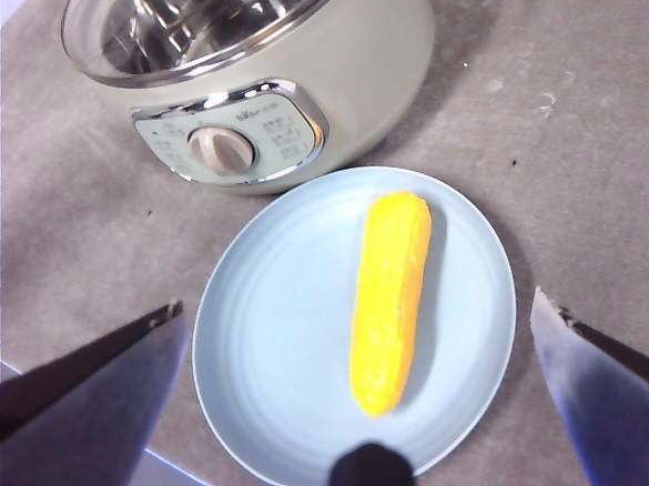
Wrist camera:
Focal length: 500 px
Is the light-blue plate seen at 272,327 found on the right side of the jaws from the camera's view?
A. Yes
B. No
B. No
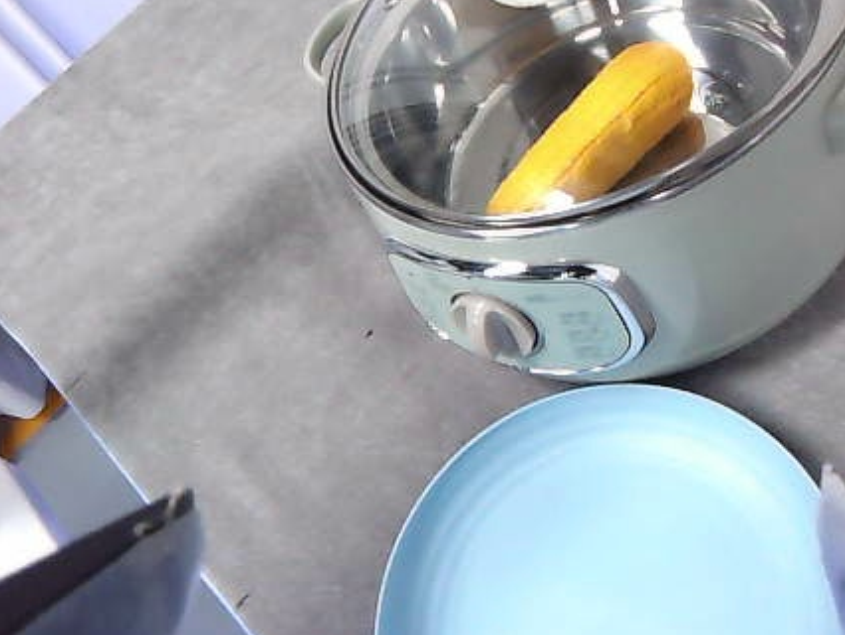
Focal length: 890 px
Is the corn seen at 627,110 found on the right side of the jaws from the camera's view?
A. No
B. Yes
B. Yes
